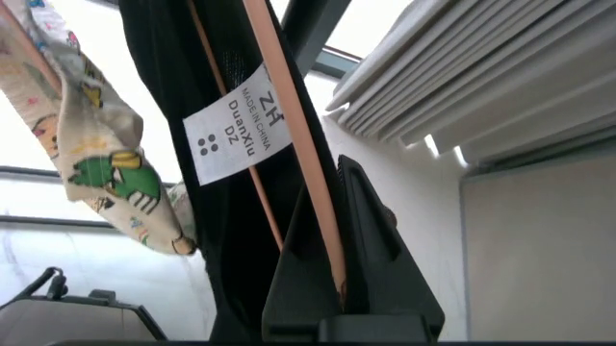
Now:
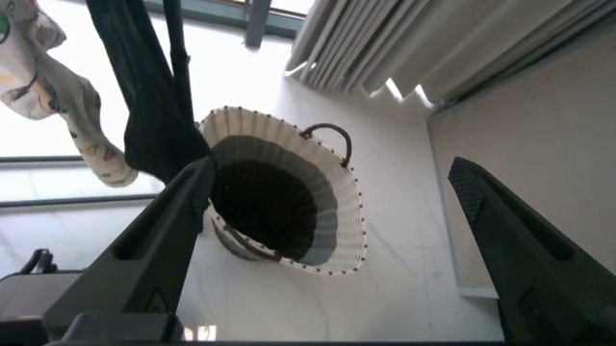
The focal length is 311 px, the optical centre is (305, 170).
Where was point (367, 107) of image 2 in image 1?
[401, 158]
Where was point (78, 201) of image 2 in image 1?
[94, 223]
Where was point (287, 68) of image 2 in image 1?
[327, 108]
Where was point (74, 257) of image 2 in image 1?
[80, 282]
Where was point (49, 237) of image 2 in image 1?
[60, 258]
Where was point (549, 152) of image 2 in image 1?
[594, 249]
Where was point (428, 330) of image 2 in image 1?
out of view
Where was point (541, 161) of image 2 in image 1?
[583, 257]
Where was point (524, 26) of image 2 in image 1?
[586, 112]
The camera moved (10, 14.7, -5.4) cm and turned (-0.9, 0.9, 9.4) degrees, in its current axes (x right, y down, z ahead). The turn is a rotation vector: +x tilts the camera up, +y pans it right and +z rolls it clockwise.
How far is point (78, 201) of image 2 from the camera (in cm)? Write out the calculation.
In image 1: (94, 223)
Lens distortion: small
With the camera's turn undone = (94, 223) rotated by (0.9, -0.9, -9.4) degrees = (99, 253)
Shift in y = 253 - 201 = 52 px
Pixels from centre = 253 - 170 = 83 px
Depth = (focal length * move down - pixels from centre * move ahead) / shift = (311 * 14.7 - 83 * (-5.4)) / 52 = (4571.7 - (-448.2)) / 52 = 5019.9 / 52 = 96.5 cm
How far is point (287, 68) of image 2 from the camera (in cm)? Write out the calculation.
In image 1: (327, 108)
Lens distortion: small
With the camera's turn undone = (327, 108) rotated by (0.9, -0.9, -9.4) degrees = (311, 101)
Shift in y = 101 - 68 = 33 px
Pixels from centre = 101 - 170 = -69 px
Depth = (focal length * move down - pixels from centre * move ahead) / shift = (311 * 14.7 - (-69) * (-5.4)) / 33 = (4571.7 - 372.6) / 33 = 4199.1 / 33 = 127.2 cm
